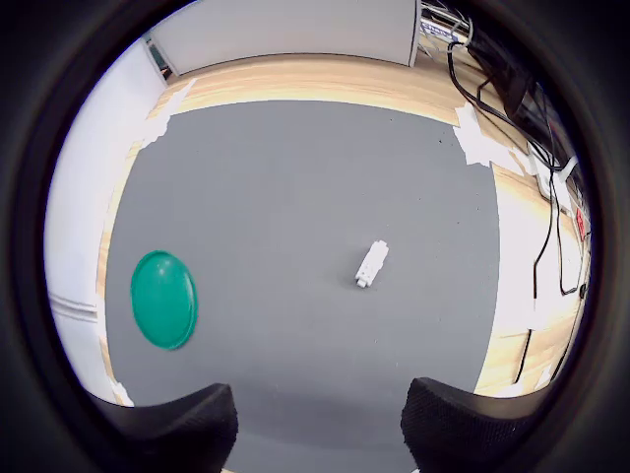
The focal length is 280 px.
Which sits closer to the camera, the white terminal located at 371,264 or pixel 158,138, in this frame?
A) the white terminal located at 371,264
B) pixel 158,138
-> A
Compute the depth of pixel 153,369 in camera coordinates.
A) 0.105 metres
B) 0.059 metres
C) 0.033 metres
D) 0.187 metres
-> D
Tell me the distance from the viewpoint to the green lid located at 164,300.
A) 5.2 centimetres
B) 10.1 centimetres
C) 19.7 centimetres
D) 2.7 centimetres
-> C
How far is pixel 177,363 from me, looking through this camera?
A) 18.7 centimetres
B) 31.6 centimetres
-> A
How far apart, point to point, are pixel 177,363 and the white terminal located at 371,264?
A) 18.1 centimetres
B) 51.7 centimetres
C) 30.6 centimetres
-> A
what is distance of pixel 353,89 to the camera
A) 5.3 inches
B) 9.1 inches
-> B
